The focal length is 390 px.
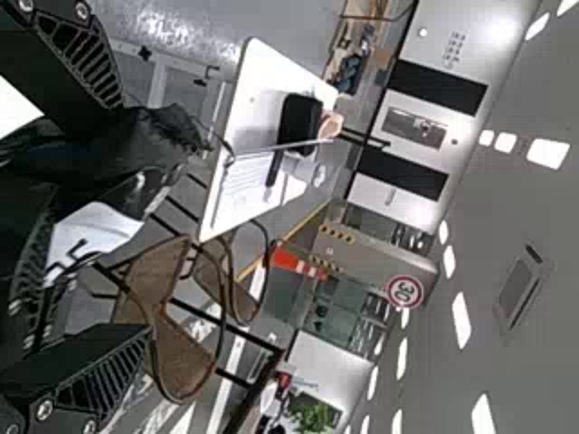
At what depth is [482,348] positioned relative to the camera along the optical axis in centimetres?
420.5

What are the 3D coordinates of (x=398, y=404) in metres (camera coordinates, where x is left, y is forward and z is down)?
(-1.852, 6.555, 3.170)

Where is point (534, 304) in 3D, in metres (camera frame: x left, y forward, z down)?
(-2.193, 3.434, 0.787)

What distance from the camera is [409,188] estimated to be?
377.04 inches

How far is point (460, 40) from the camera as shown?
859.3 cm

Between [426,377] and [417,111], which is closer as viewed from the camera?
[426,377]

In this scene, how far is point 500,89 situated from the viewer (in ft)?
27.939

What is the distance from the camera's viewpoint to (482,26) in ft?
27.607

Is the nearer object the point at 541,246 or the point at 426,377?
the point at 541,246

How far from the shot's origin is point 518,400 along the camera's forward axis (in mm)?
3085

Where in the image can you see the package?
[145, 136]

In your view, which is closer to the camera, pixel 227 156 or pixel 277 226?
pixel 227 156

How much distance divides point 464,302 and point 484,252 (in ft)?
2.526

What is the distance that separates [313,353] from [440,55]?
7518 mm

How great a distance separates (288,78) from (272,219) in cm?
386.8

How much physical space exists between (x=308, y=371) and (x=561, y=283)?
23.234ft

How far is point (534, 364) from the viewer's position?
3.051m

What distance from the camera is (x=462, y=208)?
25.957 ft
